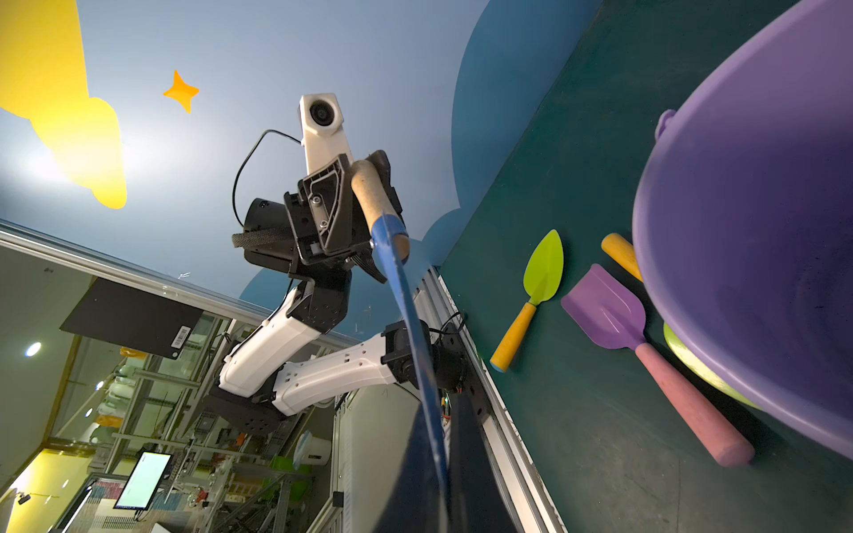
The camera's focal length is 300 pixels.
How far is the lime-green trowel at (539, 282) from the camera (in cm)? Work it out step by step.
Real span ≈ 20.2 cm
Opposite edges: (507, 368), (558, 235)
Apparent span = √((558 − 507)² + (368 − 235)²) = 142 px
Distance from the camera = focal length × real span ÷ apparent span = 300 × 20.2 ÷ 142 = 42.7 cm
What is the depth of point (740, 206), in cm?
20.5
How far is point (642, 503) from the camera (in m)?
0.27
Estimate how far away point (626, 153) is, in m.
0.41
